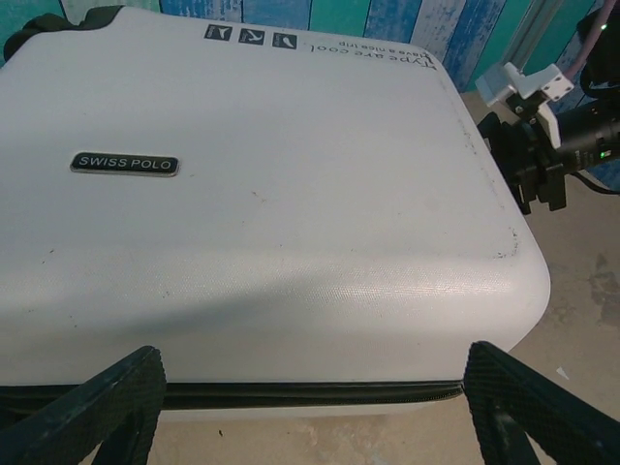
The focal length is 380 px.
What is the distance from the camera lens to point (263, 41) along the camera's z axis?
31.2 centimetres

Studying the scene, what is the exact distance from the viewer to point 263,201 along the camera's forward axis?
198mm

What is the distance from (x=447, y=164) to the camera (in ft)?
0.791

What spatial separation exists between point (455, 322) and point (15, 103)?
10.81 inches

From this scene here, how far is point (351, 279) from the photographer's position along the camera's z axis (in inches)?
7.08

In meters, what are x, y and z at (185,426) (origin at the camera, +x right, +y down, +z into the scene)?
(-0.108, 0.165, 0.319)

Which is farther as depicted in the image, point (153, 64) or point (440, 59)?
point (440, 59)

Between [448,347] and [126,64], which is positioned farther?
[126,64]

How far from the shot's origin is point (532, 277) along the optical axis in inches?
7.86

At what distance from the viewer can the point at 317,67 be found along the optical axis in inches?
11.64

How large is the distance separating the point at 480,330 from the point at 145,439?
6.56 inches

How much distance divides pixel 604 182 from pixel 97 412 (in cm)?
83.7

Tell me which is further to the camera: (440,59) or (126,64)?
(440,59)

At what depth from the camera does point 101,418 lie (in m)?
0.068

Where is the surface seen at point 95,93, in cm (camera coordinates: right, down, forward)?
(-13.6, -8.7, 23.4)

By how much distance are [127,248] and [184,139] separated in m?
0.080

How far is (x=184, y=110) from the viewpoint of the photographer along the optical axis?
235 mm
